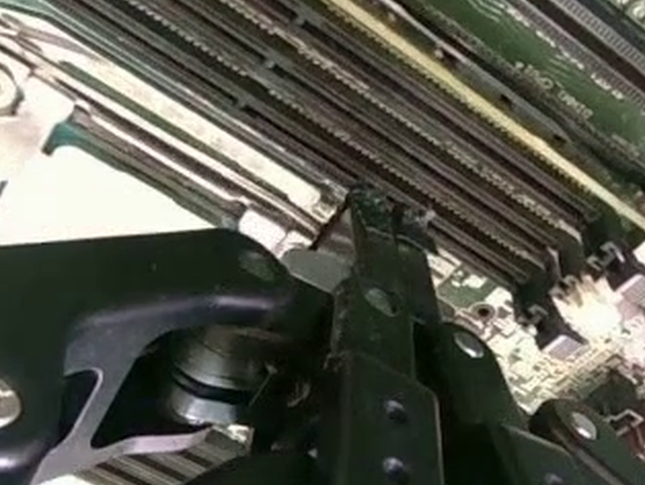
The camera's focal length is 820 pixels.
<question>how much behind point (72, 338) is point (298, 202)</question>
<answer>3.5 inches behind.</answer>
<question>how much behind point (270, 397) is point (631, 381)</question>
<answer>3.3 inches behind.</answer>
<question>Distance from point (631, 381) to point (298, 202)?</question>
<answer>Somewhere around 3.6 inches.</answer>
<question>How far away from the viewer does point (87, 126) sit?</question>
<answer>It's 6.3 inches away.</answer>
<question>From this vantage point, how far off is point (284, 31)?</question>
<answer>I'd estimate 5.8 inches.</answer>
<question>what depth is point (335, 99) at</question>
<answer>Point (335, 99) sits about 6.1 inches away.</answer>
